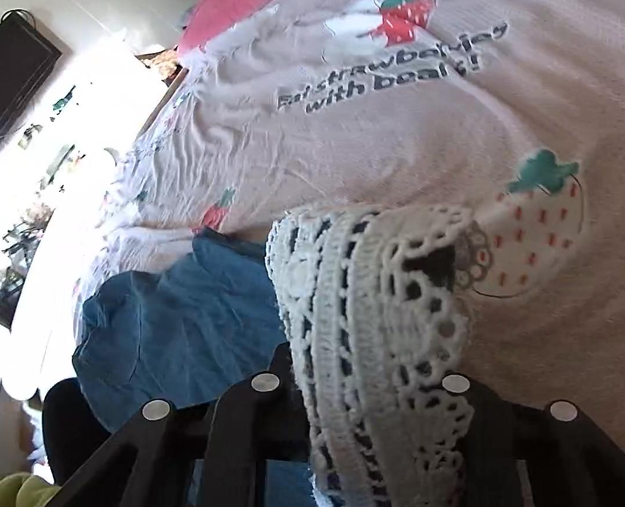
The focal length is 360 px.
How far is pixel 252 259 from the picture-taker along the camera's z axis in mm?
228

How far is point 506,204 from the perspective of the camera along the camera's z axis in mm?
142

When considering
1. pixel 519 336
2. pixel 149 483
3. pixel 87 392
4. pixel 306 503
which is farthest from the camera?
pixel 87 392

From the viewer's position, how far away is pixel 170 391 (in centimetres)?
26.5

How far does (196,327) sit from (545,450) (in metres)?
0.25

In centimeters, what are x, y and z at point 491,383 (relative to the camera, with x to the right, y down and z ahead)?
(6.7, 5.2, 12.0)

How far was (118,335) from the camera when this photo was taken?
1.188 ft

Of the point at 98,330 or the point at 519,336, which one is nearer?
the point at 519,336

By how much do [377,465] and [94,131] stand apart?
6.183 feet

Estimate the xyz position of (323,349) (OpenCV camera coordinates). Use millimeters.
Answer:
(2, 20, 74)

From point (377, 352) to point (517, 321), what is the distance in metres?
0.09

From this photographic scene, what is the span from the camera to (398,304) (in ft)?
0.24

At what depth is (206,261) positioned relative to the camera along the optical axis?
0.881ft

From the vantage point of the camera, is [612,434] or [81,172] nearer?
[612,434]

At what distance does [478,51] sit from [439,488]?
262 millimetres

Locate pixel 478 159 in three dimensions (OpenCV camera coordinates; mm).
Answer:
(88, -50, 172)

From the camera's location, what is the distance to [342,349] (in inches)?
2.86

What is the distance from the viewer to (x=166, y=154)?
60.5cm

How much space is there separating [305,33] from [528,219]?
1.420ft

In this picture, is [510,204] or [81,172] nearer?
[510,204]

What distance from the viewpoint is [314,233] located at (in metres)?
0.09

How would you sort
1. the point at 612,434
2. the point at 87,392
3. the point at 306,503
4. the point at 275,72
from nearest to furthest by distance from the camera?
the point at 612,434 < the point at 306,503 < the point at 87,392 < the point at 275,72

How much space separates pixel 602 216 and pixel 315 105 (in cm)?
27.1
